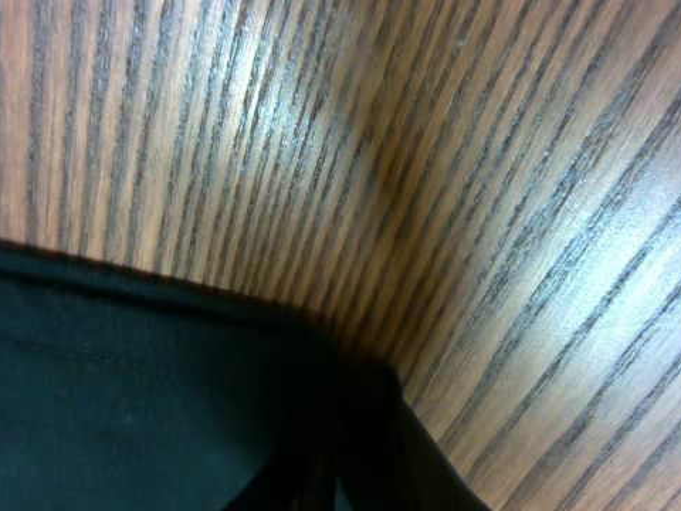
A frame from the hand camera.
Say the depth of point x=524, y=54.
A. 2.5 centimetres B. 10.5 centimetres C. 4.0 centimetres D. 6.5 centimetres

D

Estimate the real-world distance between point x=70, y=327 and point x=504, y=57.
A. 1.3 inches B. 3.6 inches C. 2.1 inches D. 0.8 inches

B

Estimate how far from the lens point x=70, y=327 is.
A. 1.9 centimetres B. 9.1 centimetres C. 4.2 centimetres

B

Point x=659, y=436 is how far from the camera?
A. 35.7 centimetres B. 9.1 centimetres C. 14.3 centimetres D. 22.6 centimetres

B

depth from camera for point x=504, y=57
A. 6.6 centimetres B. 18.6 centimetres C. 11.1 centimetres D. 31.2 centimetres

A

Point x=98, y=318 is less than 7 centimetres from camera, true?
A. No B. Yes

A

